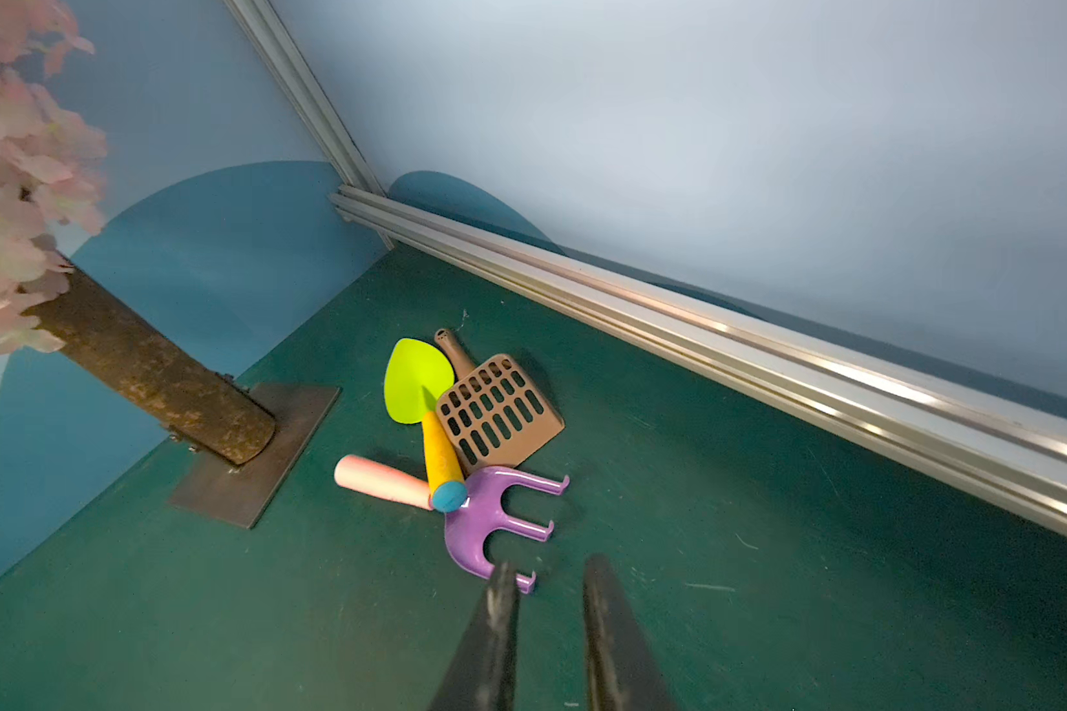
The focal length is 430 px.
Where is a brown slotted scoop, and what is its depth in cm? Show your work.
Location: (496, 413)
Opposite edges: (443, 425), (519, 365)
Span in pixels = √((519 - 443)² + (425 - 365)²) = 97 px
True span ≈ 8.2 cm
Depth = focal length × true span / span in pixels = 430 × 8.2 / 97 = 36.4 cm
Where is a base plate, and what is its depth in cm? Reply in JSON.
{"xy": [229, 494], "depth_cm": 43.6}
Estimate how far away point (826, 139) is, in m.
0.204
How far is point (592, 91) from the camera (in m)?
0.277
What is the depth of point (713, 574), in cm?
25.9
